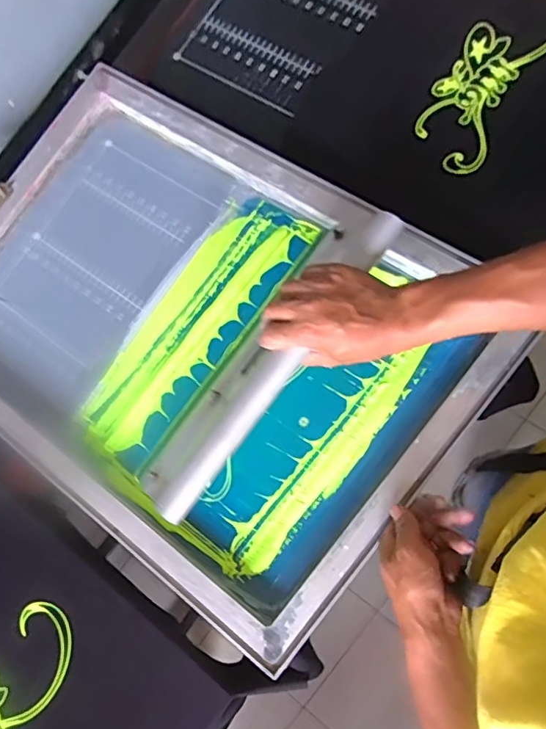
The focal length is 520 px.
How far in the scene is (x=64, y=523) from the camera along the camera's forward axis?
623 millimetres

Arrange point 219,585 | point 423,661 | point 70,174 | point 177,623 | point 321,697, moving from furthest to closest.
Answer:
point 321,697 → point 70,174 → point 177,623 → point 219,585 → point 423,661

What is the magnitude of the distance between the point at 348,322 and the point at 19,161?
54.4cm

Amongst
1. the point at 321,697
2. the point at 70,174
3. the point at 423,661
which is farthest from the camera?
the point at 321,697

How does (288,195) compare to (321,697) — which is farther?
(321,697)

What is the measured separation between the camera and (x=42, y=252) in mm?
712

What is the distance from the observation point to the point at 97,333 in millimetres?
661

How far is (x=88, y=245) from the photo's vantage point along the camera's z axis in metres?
0.708

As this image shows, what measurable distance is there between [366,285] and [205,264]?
24.4 cm

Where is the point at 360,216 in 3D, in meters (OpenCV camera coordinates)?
(0.090, -0.151, 0.627)

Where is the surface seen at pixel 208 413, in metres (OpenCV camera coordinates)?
(-0.069, 0.054, 0.534)

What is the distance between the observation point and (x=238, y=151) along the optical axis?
0.684m

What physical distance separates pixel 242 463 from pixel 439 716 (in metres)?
0.304

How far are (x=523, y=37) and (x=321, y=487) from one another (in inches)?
22.39

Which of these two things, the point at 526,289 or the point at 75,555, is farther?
the point at 75,555

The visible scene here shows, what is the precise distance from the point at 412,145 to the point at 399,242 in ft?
0.512

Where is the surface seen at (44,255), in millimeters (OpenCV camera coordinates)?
(-307, -137, 710)

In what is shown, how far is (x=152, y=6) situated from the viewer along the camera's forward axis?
84.2 cm

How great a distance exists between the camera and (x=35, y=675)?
1.697 ft

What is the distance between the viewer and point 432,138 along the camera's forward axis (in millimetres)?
696

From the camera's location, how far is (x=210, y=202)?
703 millimetres

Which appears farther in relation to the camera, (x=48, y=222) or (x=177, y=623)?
(x=48, y=222)

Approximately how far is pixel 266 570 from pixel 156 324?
0.321m
